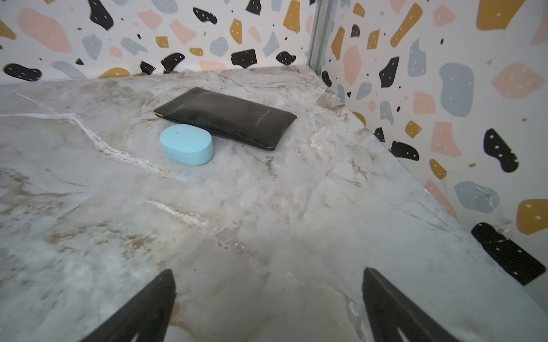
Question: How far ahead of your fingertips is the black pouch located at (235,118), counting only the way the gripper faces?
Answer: Roughly 179mm

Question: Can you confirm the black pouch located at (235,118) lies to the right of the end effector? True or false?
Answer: False

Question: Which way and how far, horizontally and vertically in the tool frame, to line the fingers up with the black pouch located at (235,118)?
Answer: Left: 46mm, up: 34mm

